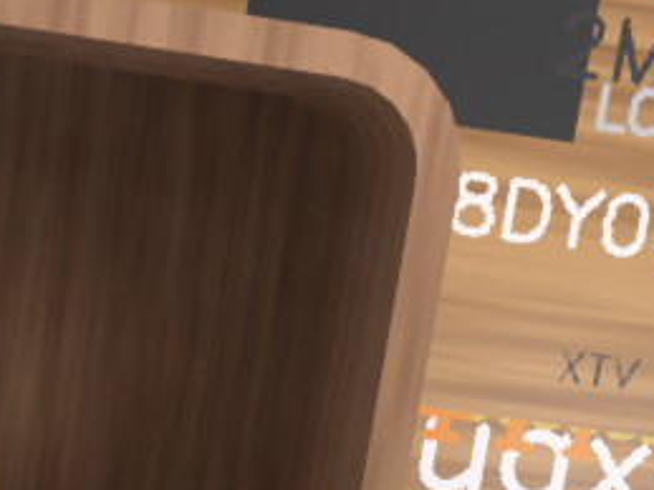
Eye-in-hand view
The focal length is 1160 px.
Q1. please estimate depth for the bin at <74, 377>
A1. about 19.5 cm

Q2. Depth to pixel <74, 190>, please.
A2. about 19.2 cm

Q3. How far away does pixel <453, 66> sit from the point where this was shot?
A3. about 20.1 cm

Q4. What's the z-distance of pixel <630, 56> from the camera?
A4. about 20.5 cm

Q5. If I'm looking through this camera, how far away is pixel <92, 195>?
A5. about 19.3 cm

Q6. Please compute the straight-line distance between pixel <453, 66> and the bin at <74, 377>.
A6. about 8.3 cm

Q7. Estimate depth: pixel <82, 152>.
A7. about 19.2 cm

